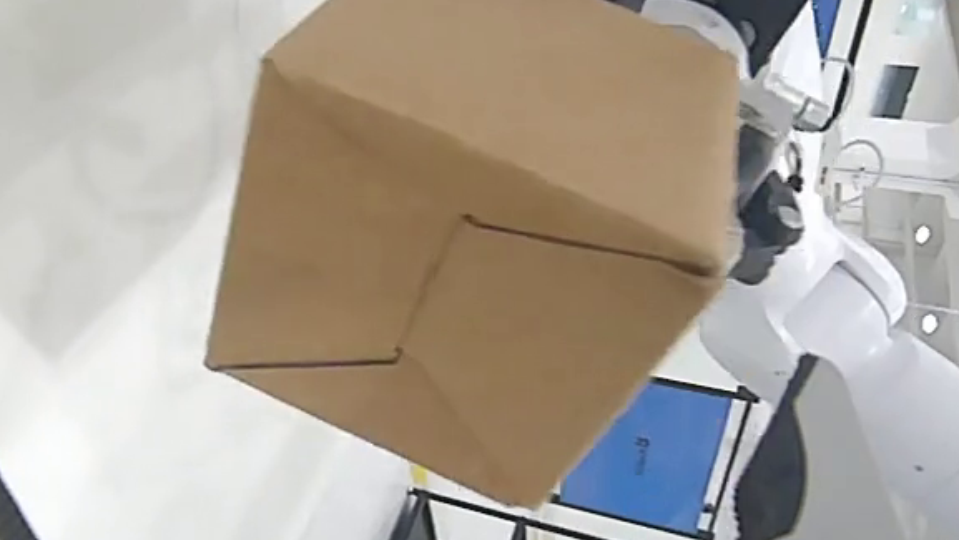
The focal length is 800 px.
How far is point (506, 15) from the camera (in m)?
0.157
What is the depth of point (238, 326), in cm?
17.2
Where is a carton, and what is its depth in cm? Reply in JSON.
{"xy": [467, 223], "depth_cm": 13.6}
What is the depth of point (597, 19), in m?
0.167
